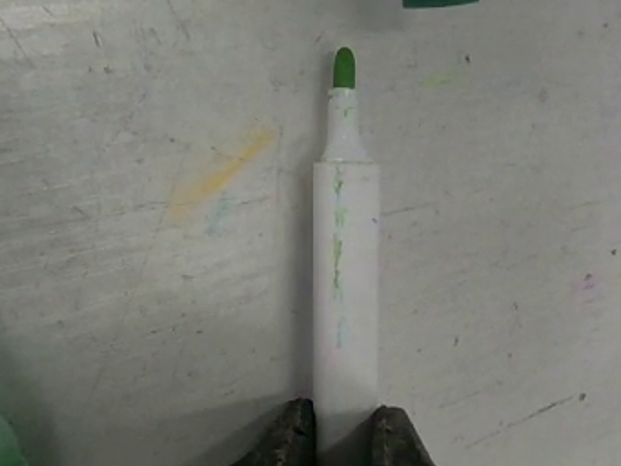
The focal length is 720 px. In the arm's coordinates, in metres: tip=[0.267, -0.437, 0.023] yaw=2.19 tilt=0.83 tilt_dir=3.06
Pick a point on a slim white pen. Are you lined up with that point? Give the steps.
Slim white pen: at (345, 263)
Where the gripper would land, going straight down: (346, 422)
Error right in the image ≈ -0.001 m
Error up in the image ≈ 0.034 m
Image right, in the arm's axes = (cos(yaw), sin(yaw)) = (cos(2.19), sin(2.19)) = (-0.580, 0.814)
Image up, in the arm's axes = (-sin(yaw), cos(yaw)) = (-0.814, -0.580)
Move = error right × image right + error up × image up = -0.001 × (-0.580, 0.814) + 0.034 × (-0.814, -0.580) = (-0.027, -0.021) m
New position = tip + move = (0.267, -0.437) + (-0.027, -0.021) = (0.240, -0.458) m
Length of the move = √((-0.027)² + (-0.021)²) = 0.034 m
Lined up (within 0.02 m)? 0.034 ≥ 0.02, so no
